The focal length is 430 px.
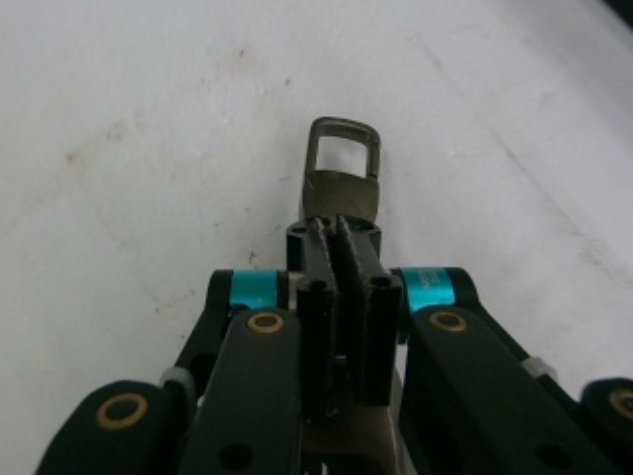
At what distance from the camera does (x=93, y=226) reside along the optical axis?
0.449ft

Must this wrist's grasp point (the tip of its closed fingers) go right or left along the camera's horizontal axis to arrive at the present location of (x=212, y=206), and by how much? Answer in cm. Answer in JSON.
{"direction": "left", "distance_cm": 3.4}

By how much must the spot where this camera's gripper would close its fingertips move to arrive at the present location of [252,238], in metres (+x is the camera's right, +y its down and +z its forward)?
(-0.021, -0.006, 0.024)

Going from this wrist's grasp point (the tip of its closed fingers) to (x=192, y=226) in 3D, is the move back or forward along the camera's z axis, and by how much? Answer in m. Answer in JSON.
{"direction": "forward", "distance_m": 0.024}

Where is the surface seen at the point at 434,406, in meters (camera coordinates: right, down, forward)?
(0.017, 0.024, 0.063)

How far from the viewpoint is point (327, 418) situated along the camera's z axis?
0.248 feet

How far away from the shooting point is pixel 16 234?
0.447ft

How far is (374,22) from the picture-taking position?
154 mm

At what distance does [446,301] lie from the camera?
8.3 cm

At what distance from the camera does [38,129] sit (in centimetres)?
14.5

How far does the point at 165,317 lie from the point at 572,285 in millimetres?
124

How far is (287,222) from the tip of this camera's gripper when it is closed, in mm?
29

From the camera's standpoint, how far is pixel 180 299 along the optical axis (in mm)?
132

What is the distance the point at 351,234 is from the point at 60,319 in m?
0.100

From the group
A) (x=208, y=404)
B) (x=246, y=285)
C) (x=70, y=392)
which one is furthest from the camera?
(x=70, y=392)

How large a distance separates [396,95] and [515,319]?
0.081 metres

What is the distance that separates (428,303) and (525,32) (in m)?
0.121

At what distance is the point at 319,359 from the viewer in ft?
0.252

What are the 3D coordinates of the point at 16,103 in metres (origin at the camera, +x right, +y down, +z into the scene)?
(-0.108, -0.048, 0.147)

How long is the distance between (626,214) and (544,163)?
0.093 feet

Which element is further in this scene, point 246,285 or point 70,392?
point 70,392

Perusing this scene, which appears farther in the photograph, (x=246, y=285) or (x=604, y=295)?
(x=604, y=295)

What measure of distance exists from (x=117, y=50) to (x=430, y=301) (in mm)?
142

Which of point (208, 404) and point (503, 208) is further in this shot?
point (503, 208)

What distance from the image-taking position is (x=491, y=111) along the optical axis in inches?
5.78

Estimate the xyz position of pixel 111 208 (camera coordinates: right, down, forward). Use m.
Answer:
(-0.068, -0.010, 0.138)

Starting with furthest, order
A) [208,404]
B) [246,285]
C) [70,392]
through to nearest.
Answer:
[70,392] > [246,285] > [208,404]
